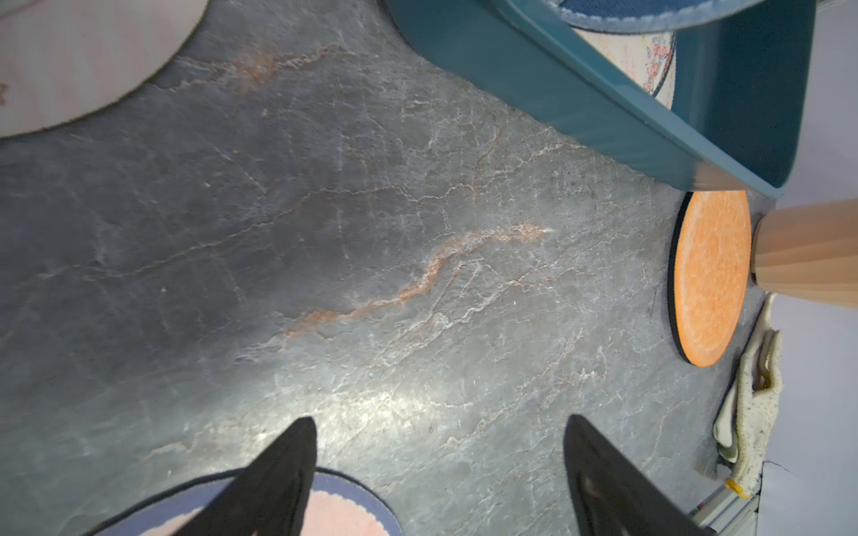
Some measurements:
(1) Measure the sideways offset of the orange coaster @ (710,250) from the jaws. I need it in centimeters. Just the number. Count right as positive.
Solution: 31.1
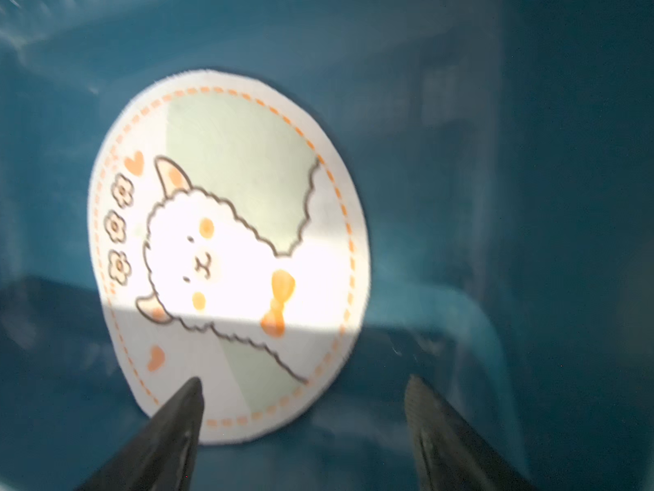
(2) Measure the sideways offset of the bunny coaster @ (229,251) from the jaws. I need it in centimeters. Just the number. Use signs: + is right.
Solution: -3.9
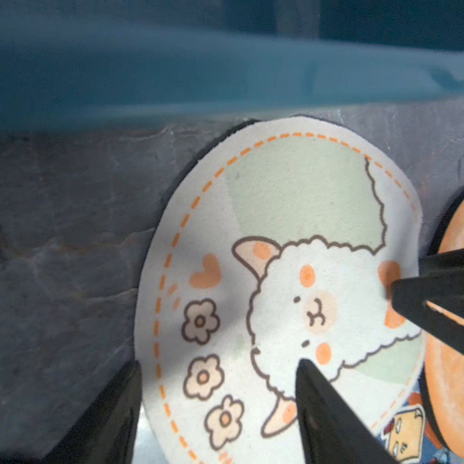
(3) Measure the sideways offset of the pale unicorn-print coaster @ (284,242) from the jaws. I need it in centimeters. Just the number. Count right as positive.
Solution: 3.5
